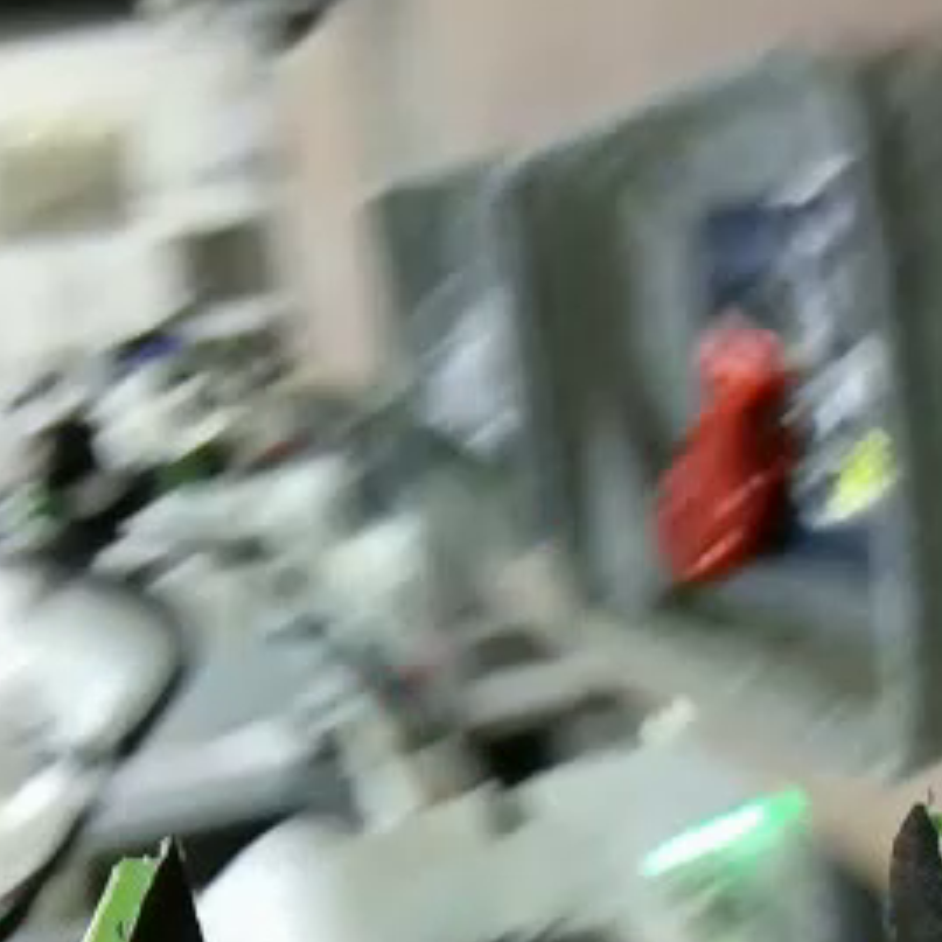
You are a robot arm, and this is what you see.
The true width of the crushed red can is 4.6 cm.
